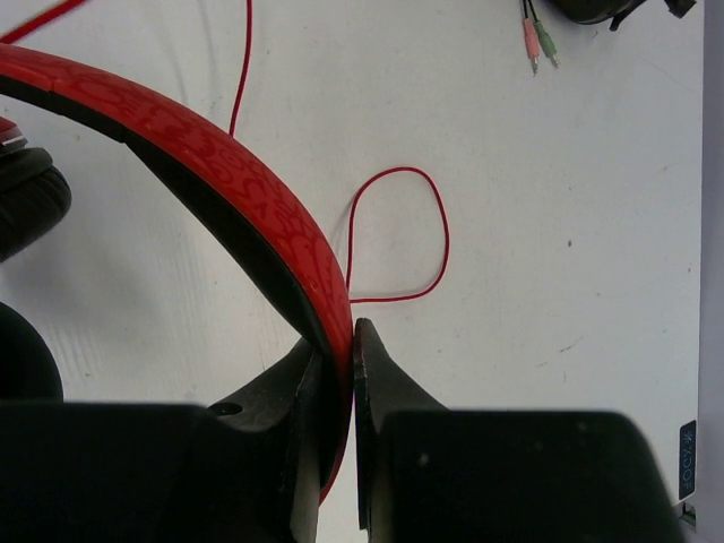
- At what distance from the camera does pixel (370, 316) appear? Tell me briefly.
- Somewhere near 0.374m.
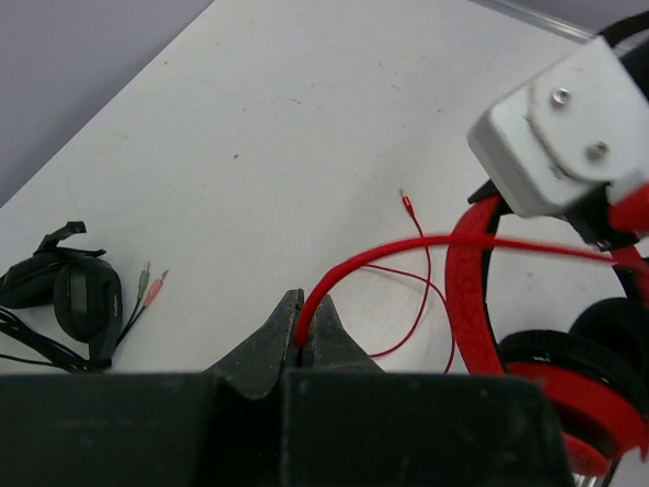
- At what distance from the camera does pixel (311, 210) appear? Tell me briefly.
- Somewhere near 0.517m.
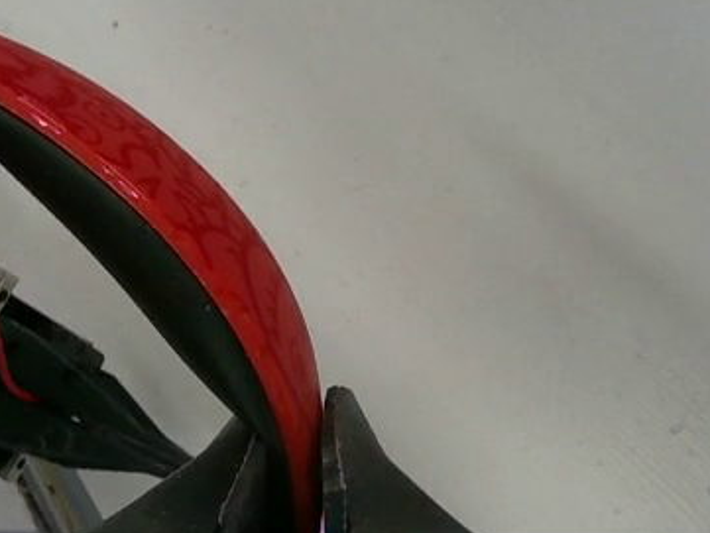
- At what distance from the camera does pixel (567, 415) appear? Tell me briefly.
- Somewhere near 0.389m.
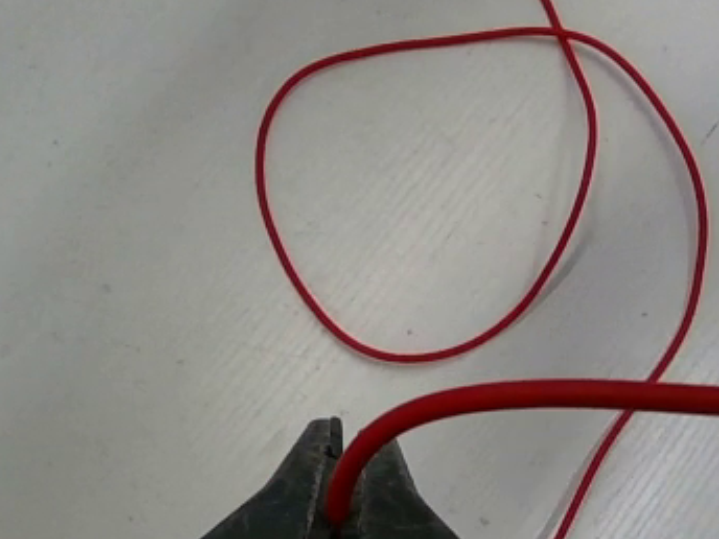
- At what distance from the camera does pixel (314, 285) appear? Tell me briefly.
- Somewhere near 0.301m.
